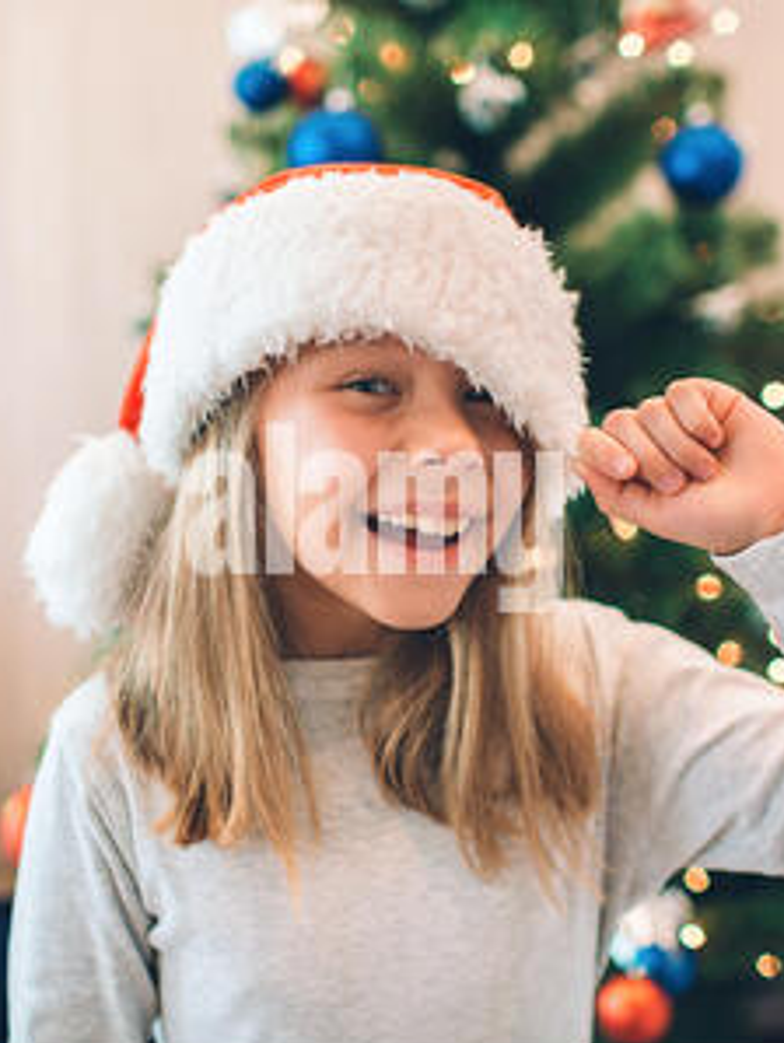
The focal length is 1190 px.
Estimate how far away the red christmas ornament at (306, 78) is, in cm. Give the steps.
Edges: (306, 56), (306, 107)
Physical size ≈ 5.4 cm
Size in the image = 107 - 56 = 51 px
Depth = focal length × physical size / size in the image = 1190 × 5.4 / 51 = 126.0 cm
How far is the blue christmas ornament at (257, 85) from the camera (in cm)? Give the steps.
Edges: (232, 85), (289, 85)
Physical size ≈ 6.0 cm
Size in the image = 289 - 232 = 57 px
Depth = focal length × physical size / size in the image = 1190 × 6.0 / 57 = 125.3 cm
